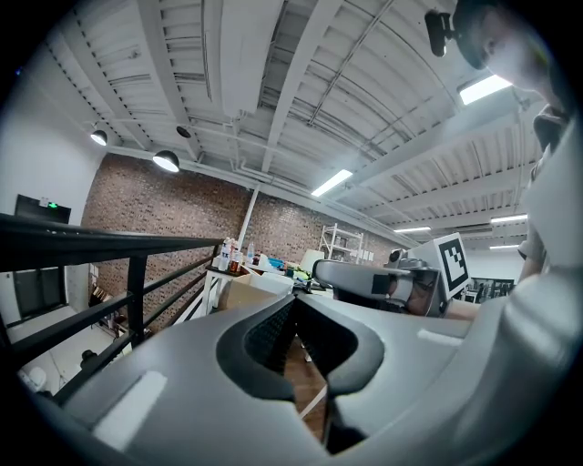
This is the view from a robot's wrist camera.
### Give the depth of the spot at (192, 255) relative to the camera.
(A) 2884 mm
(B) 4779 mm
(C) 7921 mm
A

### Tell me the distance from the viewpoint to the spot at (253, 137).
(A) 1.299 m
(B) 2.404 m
B

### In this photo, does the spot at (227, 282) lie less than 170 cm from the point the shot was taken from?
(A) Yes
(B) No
B

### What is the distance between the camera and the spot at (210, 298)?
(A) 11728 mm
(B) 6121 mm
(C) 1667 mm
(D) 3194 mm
C

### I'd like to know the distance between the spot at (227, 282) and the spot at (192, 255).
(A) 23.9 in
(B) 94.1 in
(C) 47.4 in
C

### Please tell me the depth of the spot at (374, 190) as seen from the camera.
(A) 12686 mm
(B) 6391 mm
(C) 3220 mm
C

